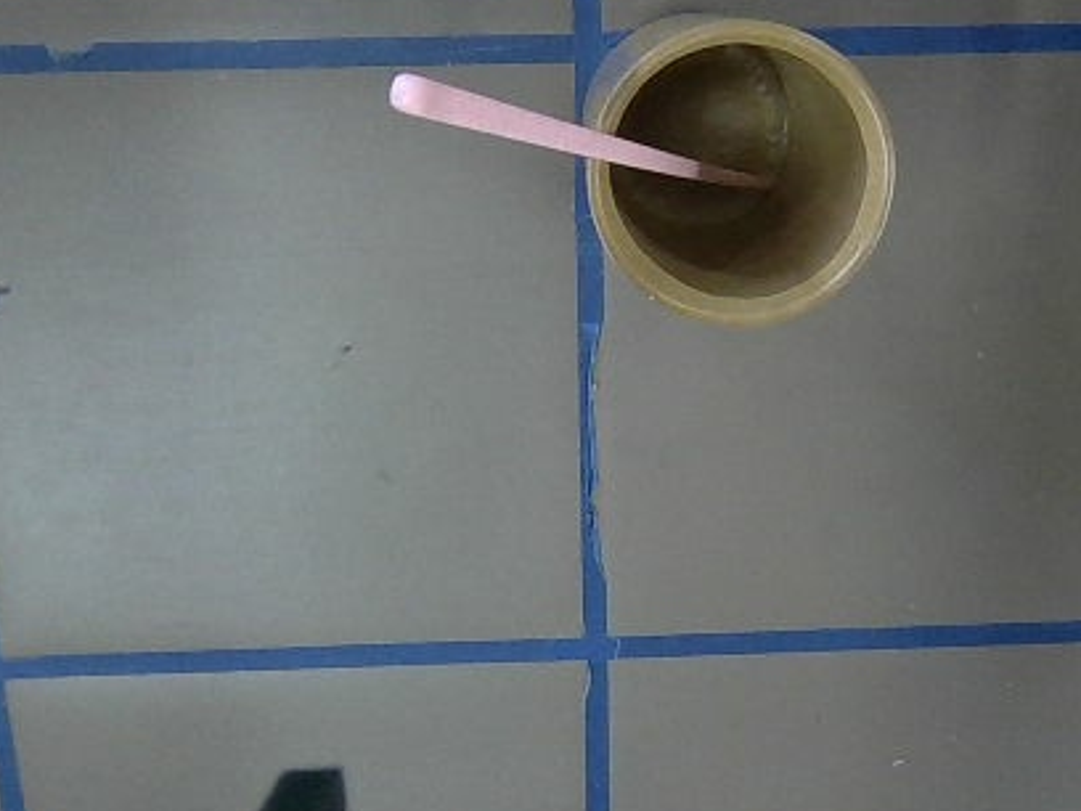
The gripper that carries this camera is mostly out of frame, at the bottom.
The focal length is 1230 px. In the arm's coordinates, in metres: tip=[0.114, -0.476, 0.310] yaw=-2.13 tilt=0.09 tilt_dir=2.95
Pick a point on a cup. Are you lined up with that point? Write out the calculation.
Cup: at (751, 96)
Going straight down, the gripper lands at: (627, 333)
Gap right in the picture: about 0.044 m
Gap up in the picture: about 0.088 m
Picture right, in the arm's axes = (cos(yaw), sin(yaw)) = (cos(-2.13), sin(-2.13)) = (-0.531, -0.848)
Picture up, in the arm's axes = (-sin(yaw), cos(yaw)) = (0.848, -0.531)
Move = gap right * picture right + gap up * picture up = 0.044 * (-0.531, -0.848) + 0.088 * (0.848, -0.531) = (0.051, -0.084) m
New position = tip + move = (0.114, -0.476) + (0.051, -0.084) = (0.165, -0.560) m
Length of the move = sqrt(0.051^2 + (-0.084)^2) = 0.098 m
Lined up (within 0.02 m)? 0.098 >= 0.02, so no
